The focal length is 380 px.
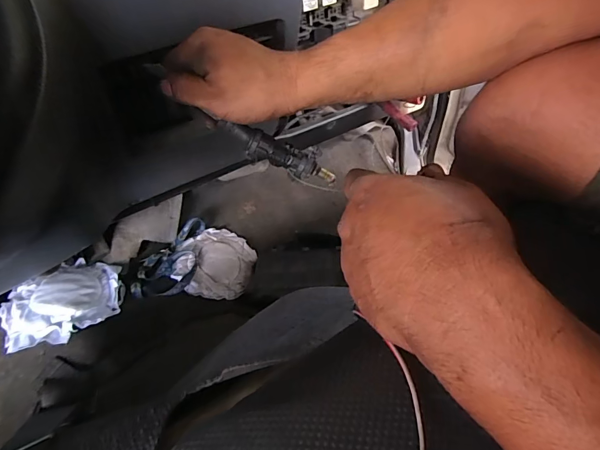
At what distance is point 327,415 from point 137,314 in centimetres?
50.1

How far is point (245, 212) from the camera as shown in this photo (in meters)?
0.812

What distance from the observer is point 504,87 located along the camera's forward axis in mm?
301

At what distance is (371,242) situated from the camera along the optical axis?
0.687ft

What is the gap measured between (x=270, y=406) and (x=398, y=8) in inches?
11.74

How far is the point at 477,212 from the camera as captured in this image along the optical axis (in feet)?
0.614

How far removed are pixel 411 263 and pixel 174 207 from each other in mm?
627

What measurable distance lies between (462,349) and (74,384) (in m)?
0.486

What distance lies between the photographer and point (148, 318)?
0.611 metres

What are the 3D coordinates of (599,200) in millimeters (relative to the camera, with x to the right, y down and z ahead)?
(218, -18, 279)

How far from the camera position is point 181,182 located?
0.566 metres

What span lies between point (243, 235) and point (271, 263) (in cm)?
10.9

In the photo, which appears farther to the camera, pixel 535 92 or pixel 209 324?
pixel 209 324

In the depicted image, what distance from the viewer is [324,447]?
0.187 m

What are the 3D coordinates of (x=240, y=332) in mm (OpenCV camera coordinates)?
(-68, 123, 436)

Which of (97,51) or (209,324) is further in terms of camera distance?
(209,324)

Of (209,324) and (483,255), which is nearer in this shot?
(483,255)

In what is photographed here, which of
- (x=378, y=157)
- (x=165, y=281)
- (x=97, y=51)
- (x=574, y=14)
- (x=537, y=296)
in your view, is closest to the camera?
(x=537, y=296)

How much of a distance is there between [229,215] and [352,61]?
0.541 metres

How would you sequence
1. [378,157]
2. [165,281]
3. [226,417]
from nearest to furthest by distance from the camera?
[226,417] → [165,281] → [378,157]

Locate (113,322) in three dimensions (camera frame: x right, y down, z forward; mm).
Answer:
(-290, 151, 597)

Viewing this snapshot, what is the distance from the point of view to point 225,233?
777 millimetres

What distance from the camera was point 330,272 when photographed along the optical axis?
672 millimetres
